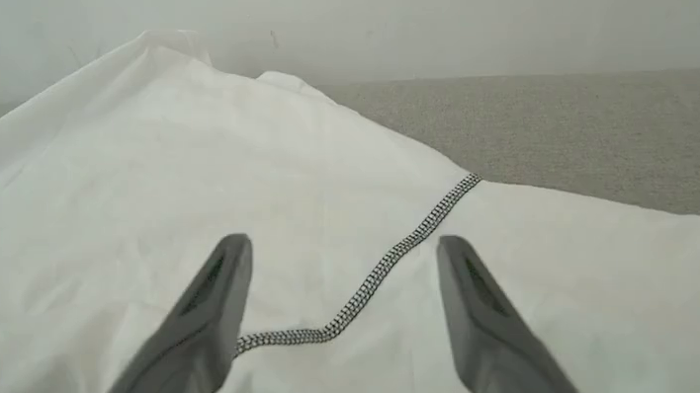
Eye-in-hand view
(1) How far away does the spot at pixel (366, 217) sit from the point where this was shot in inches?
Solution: Around 9.9 inches.
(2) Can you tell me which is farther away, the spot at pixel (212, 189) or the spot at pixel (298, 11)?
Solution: The spot at pixel (298, 11).
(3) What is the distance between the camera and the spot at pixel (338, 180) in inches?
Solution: Around 11.0 inches.
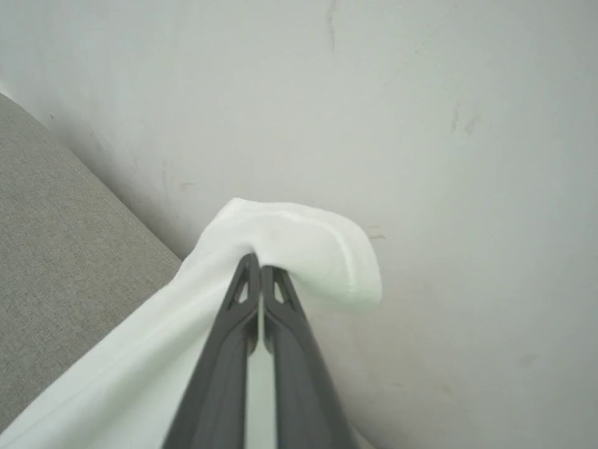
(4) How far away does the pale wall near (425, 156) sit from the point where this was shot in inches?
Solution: Around 7.9 inches.
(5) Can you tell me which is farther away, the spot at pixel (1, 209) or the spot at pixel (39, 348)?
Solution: The spot at pixel (1, 209).
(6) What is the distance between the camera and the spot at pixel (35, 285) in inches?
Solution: Around 8.8 inches.
